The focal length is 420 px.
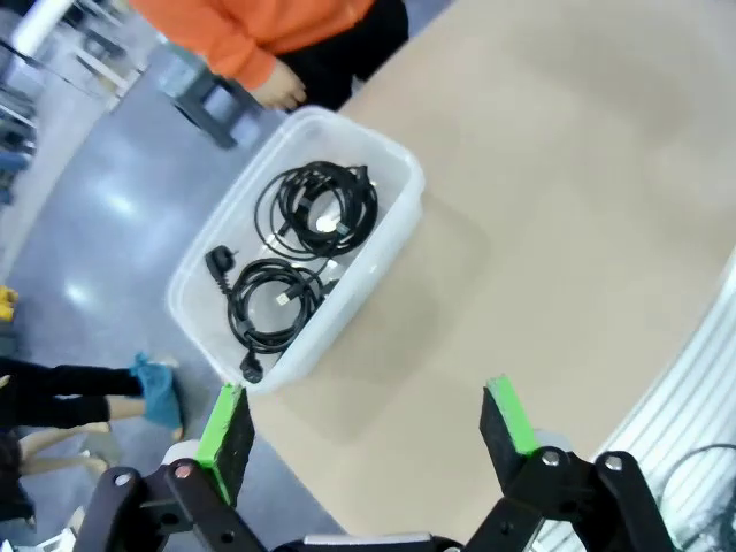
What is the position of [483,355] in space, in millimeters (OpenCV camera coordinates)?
(140, 87, 480)

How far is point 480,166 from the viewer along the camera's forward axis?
536mm

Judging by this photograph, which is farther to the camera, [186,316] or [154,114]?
[154,114]

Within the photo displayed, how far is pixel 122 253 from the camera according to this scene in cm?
205.4

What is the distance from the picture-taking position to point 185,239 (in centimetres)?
189.7

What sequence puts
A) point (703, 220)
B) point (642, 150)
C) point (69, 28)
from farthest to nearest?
point (69, 28) → point (642, 150) → point (703, 220)

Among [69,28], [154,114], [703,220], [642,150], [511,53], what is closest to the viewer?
[703,220]

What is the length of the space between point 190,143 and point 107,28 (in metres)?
2.593

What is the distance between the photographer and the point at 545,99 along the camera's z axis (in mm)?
525

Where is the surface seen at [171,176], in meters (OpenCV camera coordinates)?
(-1.054, -0.579, 2.044)

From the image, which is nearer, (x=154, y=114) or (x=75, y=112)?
(x=154, y=114)

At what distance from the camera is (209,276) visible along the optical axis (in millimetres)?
542

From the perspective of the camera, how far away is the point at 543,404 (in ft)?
1.455

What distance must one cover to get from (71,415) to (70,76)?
3.326 meters

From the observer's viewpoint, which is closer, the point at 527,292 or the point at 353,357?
the point at 527,292

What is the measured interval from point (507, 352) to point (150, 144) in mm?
2455

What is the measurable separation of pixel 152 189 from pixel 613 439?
234.2 cm

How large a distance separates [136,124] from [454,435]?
8.997 feet

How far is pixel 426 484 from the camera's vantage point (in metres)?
0.466

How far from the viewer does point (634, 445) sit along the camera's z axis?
0.501 metres

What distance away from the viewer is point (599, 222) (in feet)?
1.527

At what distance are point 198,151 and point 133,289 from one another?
803 millimetres

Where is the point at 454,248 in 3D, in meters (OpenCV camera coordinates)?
(0.112, -0.044, 0.522)
